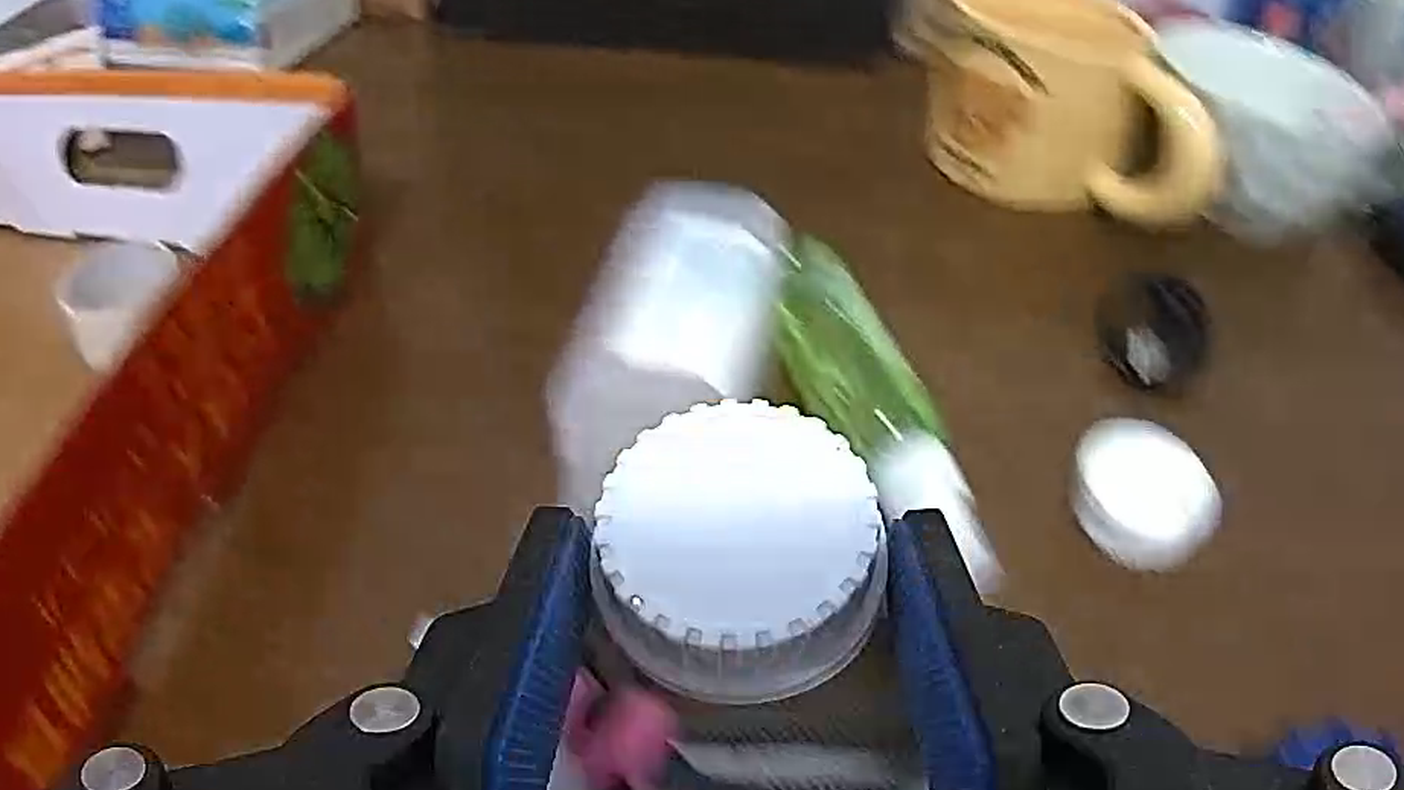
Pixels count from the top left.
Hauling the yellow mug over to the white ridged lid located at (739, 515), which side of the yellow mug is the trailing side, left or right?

Right.

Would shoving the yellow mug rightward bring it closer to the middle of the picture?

No.

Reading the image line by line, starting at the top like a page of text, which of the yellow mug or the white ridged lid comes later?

The white ridged lid.

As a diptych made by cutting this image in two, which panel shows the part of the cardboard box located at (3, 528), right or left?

Left.

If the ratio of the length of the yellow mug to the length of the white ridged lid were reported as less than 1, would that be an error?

Yes.

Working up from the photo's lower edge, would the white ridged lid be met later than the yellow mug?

No.

